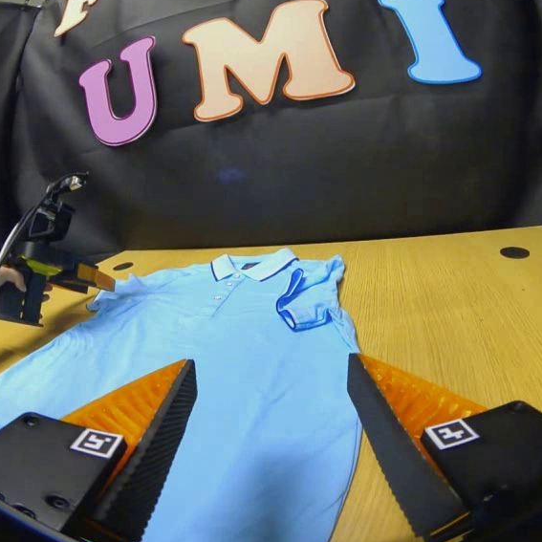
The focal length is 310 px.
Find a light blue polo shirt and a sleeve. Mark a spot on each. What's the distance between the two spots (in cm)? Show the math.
Light blue polo shirt: pixel (254, 321), depth ≈ 36.9 cm
Sleeve: pixel (305, 307), depth ≈ 36.2 cm
Offset across the image ≈ 6.6 cm
Depth offset = 36.9 - 36.2 = 0.7 cm
Total distance = √(offset across the image² + depth offset²) = √(6.6² + 0.7²) = 6.6 cm
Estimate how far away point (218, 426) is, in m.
0.202
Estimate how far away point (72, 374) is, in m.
0.268
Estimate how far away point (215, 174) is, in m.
0.678
